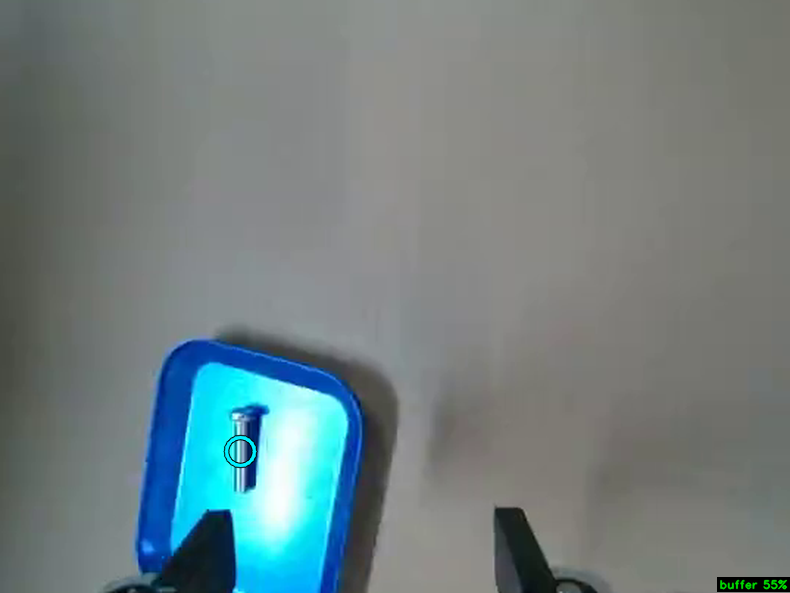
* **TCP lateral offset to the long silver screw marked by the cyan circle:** Left by 0.051 m
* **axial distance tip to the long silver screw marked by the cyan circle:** 0.059 m
